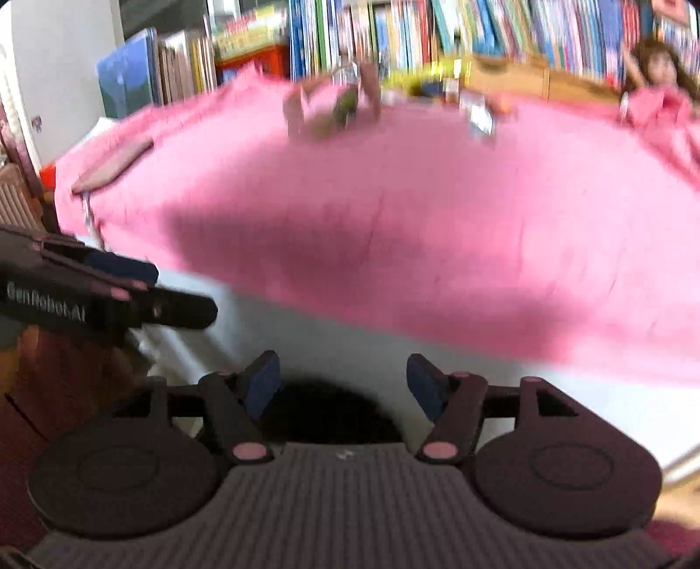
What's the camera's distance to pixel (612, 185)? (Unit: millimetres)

203

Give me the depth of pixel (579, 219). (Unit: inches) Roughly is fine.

6

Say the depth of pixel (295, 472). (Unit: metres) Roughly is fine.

0.05

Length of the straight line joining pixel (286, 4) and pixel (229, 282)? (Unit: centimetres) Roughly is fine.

74

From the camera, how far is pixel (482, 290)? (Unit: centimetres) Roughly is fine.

16

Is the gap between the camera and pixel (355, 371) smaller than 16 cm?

no

